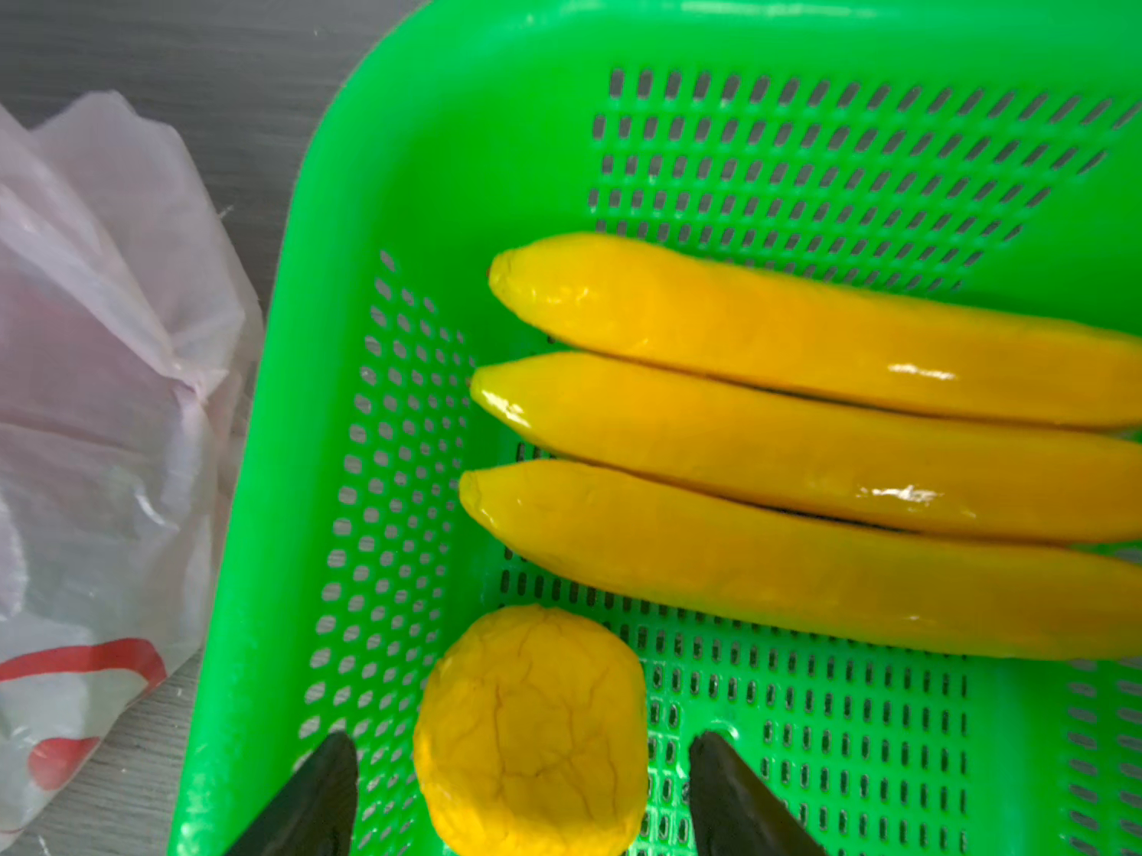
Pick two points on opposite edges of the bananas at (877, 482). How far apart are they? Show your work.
True size: about 3.1 cm
Edges: (871, 523), (888, 413)
Apparent size = sqrt((888 - 871)^2 + (523 - 413)^2) = 111 px
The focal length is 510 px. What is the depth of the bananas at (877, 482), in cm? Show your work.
Distance from the camera = focal length * true size / apparent size = 510 * 3.1 / 111 = 14.2 cm
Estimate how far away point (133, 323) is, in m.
0.131
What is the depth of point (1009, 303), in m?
0.175
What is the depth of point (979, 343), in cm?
14.9
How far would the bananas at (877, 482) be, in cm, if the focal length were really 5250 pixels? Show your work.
Distance from the camera = focal length * true size / apparent size = 5250 * 3.1 / 111 = 146.6 cm
